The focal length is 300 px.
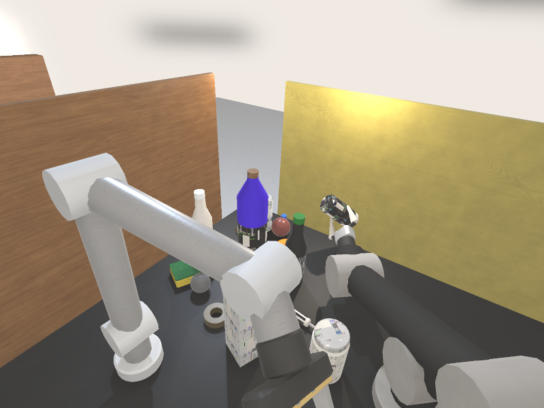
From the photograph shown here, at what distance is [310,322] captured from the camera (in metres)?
0.762

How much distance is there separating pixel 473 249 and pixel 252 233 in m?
0.814

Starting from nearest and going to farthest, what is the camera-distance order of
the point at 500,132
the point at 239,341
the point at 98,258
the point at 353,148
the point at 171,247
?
1. the point at 171,247
2. the point at 98,258
3. the point at 239,341
4. the point at 500,132
5. the point at 353,148

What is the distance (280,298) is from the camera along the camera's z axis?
1.203ft

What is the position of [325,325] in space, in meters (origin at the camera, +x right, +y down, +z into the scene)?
(0.110, 0.249, 0.622)

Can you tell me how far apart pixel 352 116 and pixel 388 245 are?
55.2 centimetres

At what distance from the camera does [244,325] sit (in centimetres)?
60.1

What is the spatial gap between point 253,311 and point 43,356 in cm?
61.0

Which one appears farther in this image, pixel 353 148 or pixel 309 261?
pixel 353 148

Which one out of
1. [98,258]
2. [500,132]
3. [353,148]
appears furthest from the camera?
[353,148]

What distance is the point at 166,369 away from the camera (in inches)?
25.88

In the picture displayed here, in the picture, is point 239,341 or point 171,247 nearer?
point 171,247

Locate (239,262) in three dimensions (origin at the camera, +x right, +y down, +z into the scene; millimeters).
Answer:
(-40, 72, 377)

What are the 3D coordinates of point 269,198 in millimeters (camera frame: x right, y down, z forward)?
(-8, -17, 1026)

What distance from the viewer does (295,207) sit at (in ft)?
4.835

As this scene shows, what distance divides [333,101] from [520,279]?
2.952 ft

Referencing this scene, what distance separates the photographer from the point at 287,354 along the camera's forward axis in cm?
34.0

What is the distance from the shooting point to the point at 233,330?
633mm

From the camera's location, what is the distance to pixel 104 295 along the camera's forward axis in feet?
1.707

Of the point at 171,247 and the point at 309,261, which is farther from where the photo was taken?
the point at 309,261

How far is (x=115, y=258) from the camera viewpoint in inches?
19.02

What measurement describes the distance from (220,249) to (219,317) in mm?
439

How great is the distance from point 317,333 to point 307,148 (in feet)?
2.799
